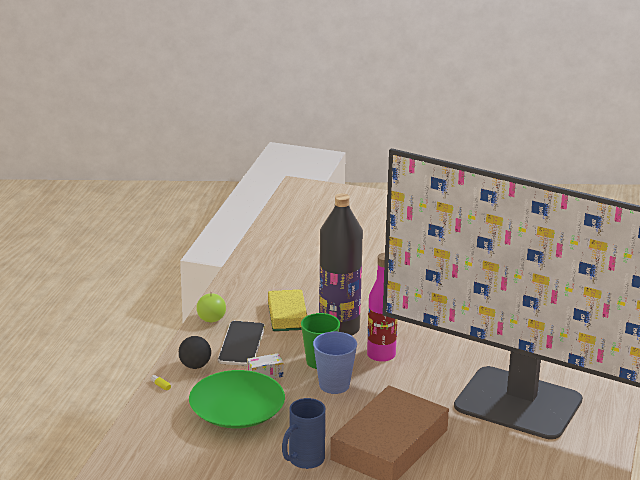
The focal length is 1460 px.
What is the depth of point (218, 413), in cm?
281.4
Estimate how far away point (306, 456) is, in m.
2.662
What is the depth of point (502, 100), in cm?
530.8
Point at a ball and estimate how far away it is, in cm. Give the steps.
Location: (194, 352)
Edges: (178, 352), (210, 352)
Size in the image = 210 - 178 = 32 px
Real size ≈ 6.4 cm
Distance = focal length · real size / size in the image = 1460 · 6.4 / 32 = 292.0 cm
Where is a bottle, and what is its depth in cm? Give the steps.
Location: (341, 266)
Edges: (320, 263), (361, 264)
Size in the image = √((361 - 320)² + (264 - 263)²) = 41 px
Real size ≈ 8.4 cm
Distance = focal length · real size / size in the image = 1460 · 8.4 / 41 = 299.1 cm
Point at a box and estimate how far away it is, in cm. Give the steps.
Location: (389, 434)
Edges: (363, 408), (415, 460)
Size in the image = √((415 - 363)² + (460 - 408)²) = 74 px
Real size ≈ 14.4 cm
Distance = focal length · real size / size in the image = 1460 · 14.4 / 74 = 284.1 cm
